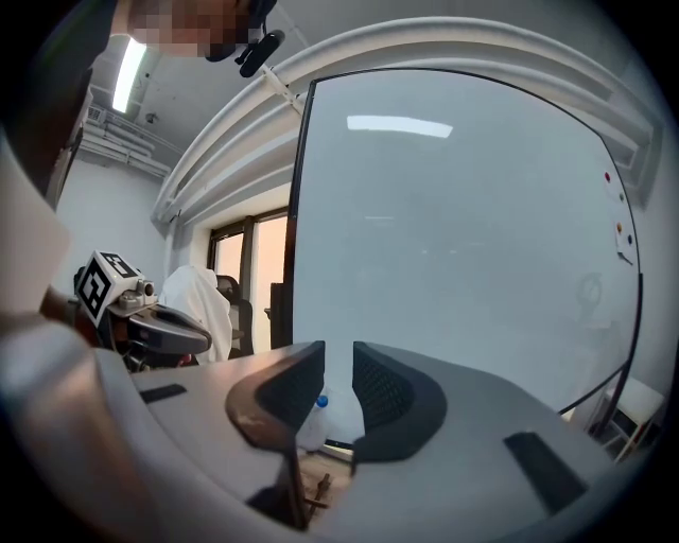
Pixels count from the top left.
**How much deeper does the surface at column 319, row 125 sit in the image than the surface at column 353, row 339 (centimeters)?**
4.9 centimeters

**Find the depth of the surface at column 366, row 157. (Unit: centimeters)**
24.9 centimeters

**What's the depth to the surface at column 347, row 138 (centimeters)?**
26.1 centimeters

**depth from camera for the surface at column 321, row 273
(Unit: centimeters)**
25.3 centimeters

